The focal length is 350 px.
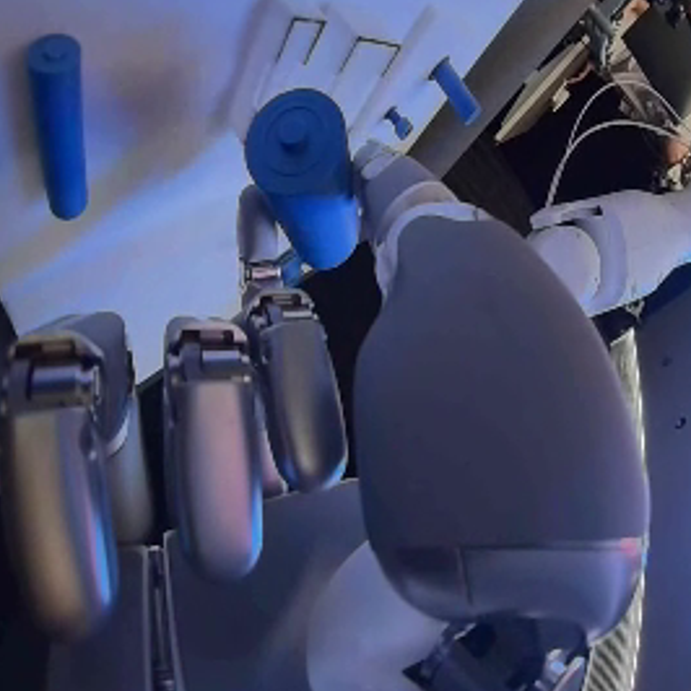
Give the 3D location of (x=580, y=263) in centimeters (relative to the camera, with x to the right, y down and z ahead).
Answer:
(23.2, -5.8, 29.4)

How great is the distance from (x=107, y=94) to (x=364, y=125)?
0.171m

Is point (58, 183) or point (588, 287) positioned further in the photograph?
point (588, 287)

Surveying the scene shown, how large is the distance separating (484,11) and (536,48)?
0.980 ft

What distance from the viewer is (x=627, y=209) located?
301mm

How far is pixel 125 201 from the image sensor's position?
127mm

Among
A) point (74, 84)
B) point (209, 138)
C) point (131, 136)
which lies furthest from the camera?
point (209, 138)

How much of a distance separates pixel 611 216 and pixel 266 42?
377 mm

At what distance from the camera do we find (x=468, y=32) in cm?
21.7

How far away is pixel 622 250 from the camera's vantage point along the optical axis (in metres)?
0.299

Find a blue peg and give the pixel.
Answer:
(305, 170)

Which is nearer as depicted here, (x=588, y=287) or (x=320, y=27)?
(x=320, y=27)

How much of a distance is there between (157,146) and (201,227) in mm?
74

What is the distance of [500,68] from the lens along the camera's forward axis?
0.357 m

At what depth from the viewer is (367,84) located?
0.157 meters

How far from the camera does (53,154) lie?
0.071 m

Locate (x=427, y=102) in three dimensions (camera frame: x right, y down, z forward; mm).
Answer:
(74, -172, 274)

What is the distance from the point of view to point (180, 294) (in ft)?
0.795
